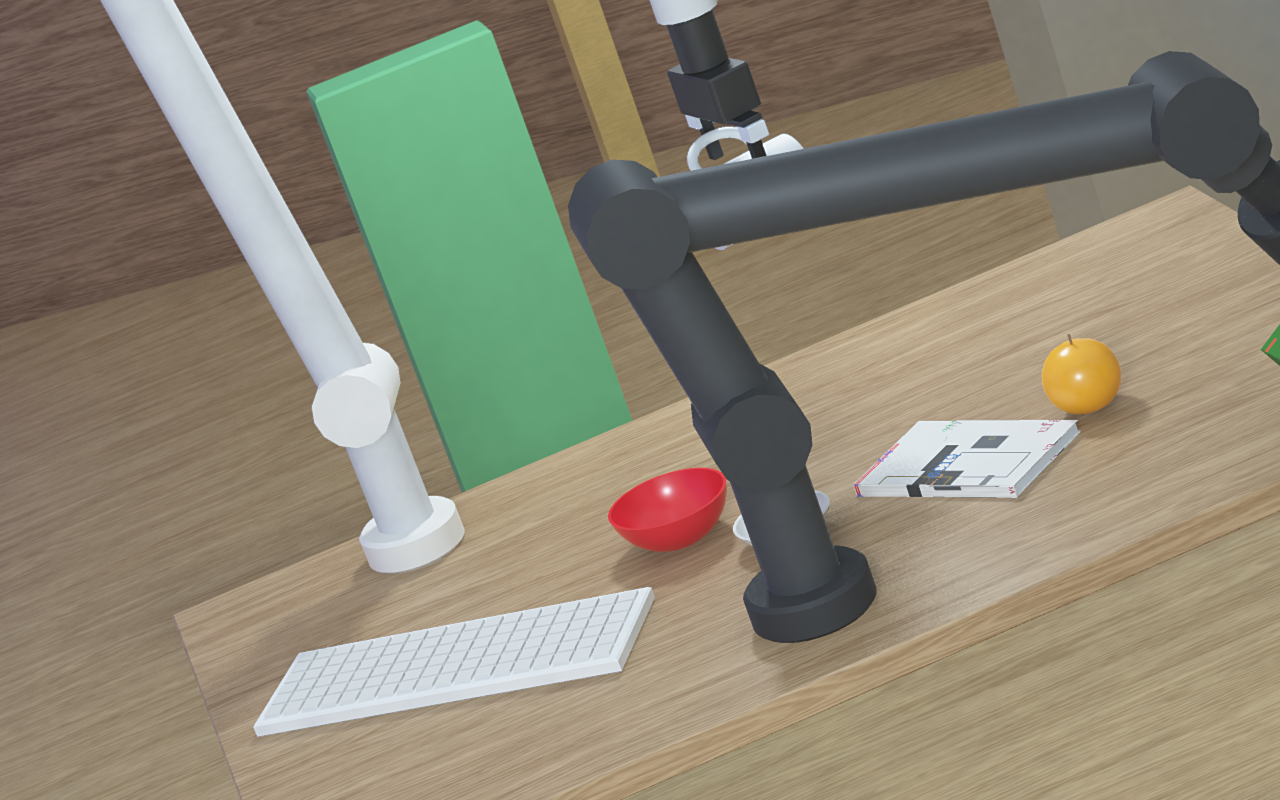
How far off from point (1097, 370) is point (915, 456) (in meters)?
0.185

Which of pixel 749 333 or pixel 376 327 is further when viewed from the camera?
pixel 376 327

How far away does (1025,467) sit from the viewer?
301.9 cm

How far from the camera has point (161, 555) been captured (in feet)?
17.119

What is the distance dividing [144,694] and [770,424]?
7.043ft

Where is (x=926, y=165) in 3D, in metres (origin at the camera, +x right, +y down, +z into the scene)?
(0.232, -0.190, 2.738)

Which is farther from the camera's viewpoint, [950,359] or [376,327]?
[376,327]

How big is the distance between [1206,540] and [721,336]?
451mm

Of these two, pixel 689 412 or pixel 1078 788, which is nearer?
pixel 689 412

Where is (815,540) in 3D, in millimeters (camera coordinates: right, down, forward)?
(149, 119, 2873)

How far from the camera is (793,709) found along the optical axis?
9.224 ft

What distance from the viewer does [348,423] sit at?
10.615 feet

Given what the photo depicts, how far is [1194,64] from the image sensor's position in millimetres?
2746

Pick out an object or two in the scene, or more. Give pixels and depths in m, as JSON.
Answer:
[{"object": "bowl", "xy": [670, 509], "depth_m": 3.187}, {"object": "keyboard", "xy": [457, 662], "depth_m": 3.027}]

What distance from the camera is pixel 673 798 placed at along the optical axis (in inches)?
157.01

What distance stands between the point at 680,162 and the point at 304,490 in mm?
1189

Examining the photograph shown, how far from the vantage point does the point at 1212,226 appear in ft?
11.209

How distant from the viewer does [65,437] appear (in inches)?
230.83
